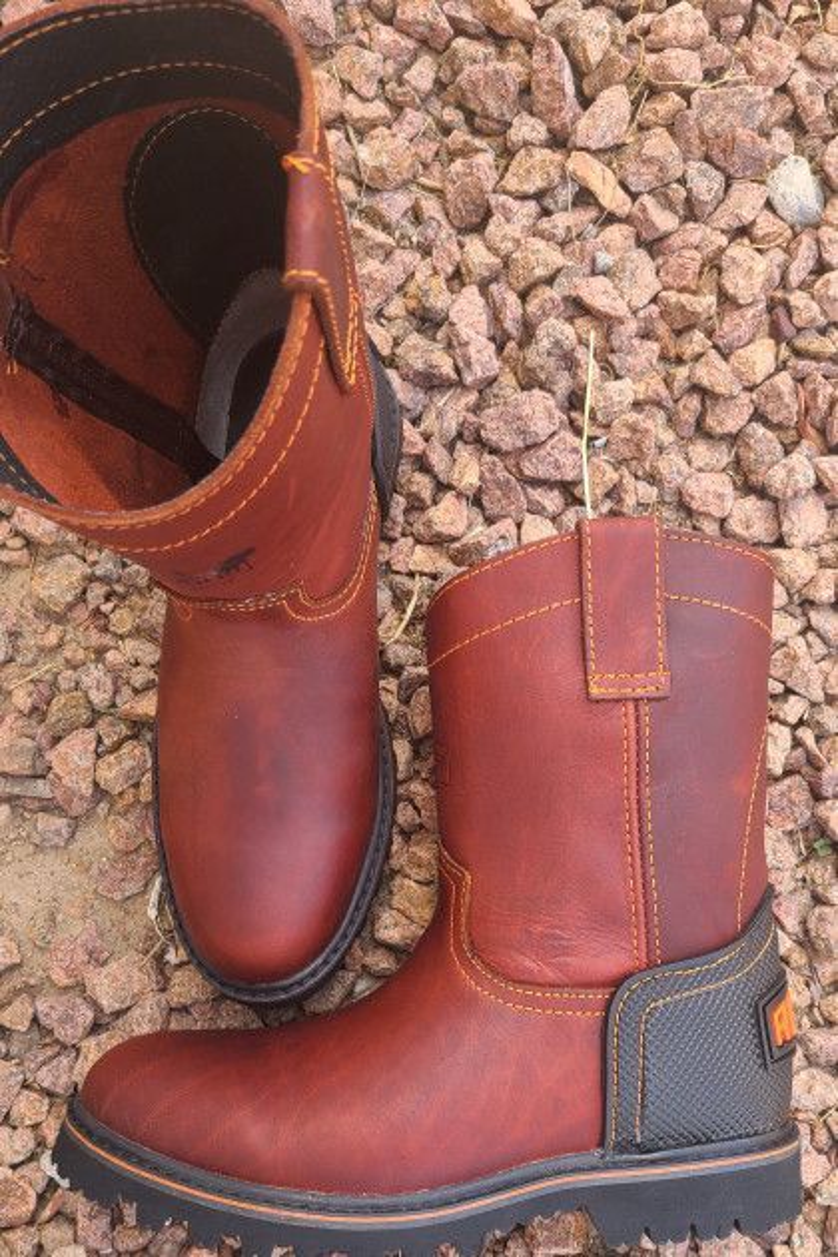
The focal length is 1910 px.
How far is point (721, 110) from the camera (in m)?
0.92
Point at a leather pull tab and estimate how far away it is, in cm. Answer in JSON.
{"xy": [322, 258], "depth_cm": 64.7}
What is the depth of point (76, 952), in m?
0.86
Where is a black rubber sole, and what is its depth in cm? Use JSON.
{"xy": [388, 771], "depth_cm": 83.9}
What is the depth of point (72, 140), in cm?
74.3
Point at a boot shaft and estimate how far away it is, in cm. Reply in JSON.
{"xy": [605, 747], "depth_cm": 72.9}
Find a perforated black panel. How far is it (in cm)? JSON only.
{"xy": [697, 1050], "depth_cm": 74.4}
